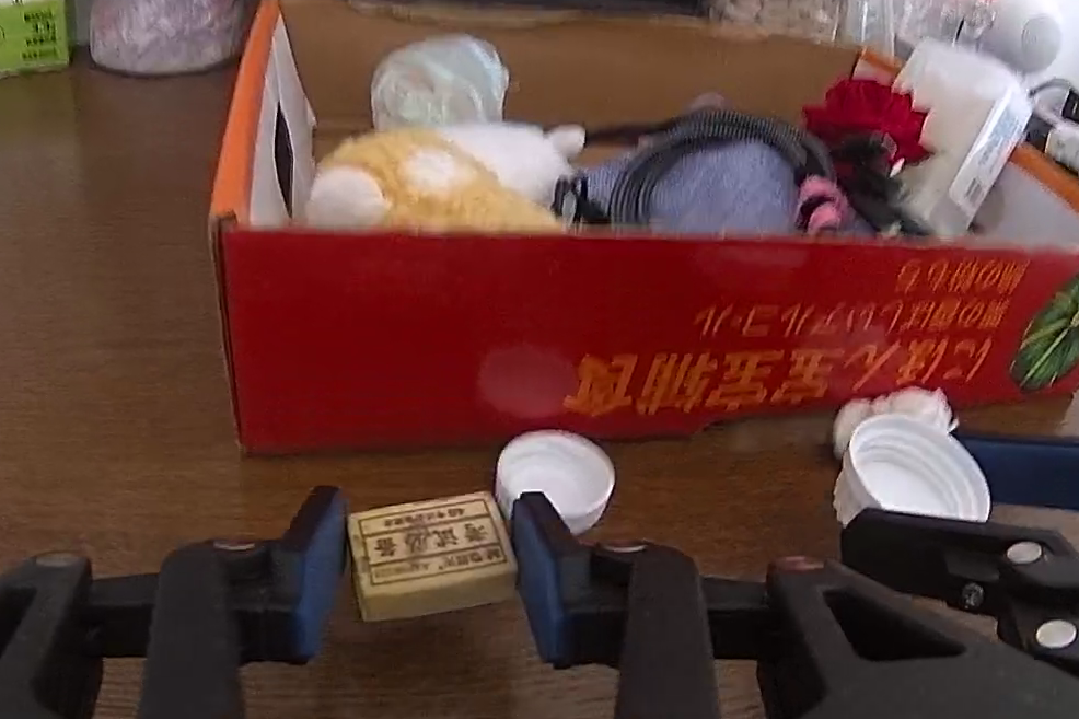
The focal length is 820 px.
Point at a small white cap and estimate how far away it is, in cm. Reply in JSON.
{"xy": [563, 465], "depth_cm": 20.6}
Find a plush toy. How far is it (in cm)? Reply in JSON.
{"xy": [466, 174], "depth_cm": 24.3}
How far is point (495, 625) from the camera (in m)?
0.175
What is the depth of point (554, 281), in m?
0.189
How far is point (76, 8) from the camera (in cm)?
49.5
